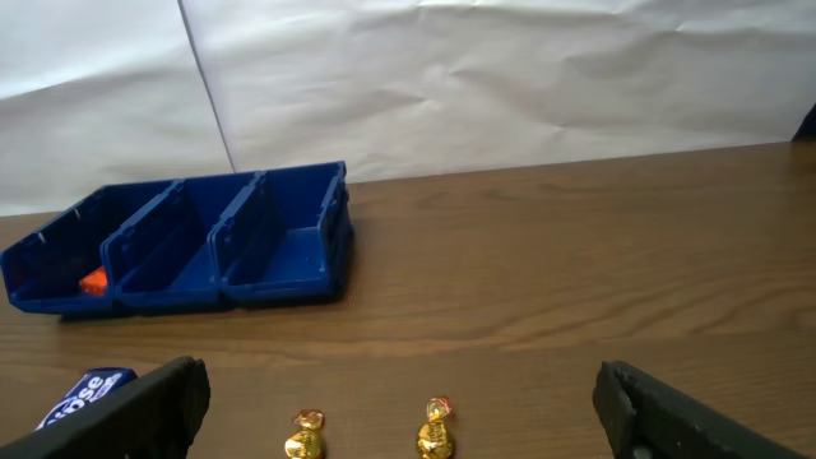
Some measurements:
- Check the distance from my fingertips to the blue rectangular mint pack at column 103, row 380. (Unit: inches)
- 12.3 inches
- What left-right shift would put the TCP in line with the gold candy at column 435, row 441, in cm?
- 1.6 centimetres to the right
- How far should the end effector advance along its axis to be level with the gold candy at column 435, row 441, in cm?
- 8.8 centimetres
